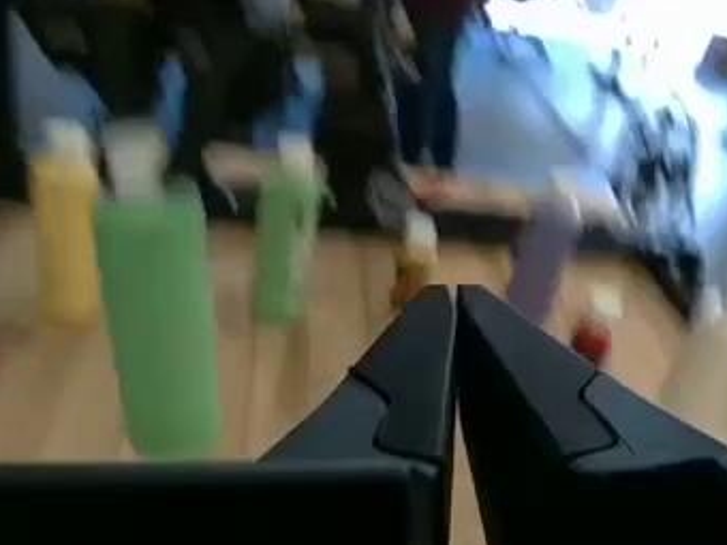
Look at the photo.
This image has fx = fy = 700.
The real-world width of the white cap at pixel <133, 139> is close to 24 millimeters.
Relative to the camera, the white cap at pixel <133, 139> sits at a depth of 312 millimeters.
